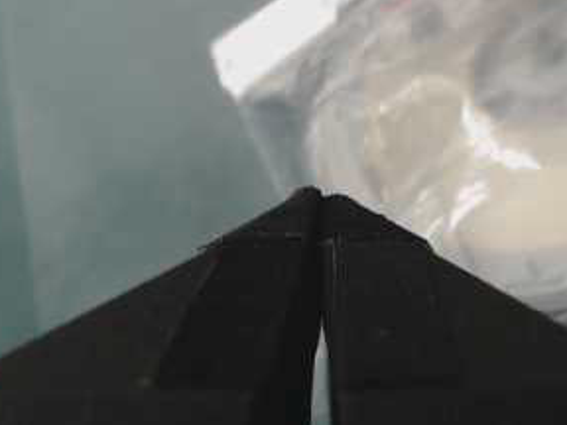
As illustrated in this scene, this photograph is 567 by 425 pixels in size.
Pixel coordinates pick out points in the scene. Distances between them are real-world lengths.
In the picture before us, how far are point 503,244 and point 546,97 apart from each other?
5.2cm

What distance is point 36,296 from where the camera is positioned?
19.78 inches

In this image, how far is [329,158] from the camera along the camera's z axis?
44.5 centimetres

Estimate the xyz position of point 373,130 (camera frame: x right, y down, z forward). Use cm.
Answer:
(3.1, -2.8, 43.8)

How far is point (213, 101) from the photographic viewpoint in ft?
1.633

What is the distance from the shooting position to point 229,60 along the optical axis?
0.504m

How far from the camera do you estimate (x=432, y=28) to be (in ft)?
1.459

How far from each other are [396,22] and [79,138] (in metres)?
0.153

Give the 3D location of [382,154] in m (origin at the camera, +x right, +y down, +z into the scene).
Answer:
(0.033, -0.020, 0.430)

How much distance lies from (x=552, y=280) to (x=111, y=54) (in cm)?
25.7

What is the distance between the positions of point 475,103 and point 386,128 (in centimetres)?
3.4

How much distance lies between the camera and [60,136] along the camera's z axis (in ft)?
1.785

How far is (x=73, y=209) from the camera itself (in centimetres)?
51.5

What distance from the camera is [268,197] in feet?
1.490

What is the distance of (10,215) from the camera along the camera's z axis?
53.8 cm

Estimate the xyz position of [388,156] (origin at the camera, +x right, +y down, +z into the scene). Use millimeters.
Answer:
(35, -19, 428)
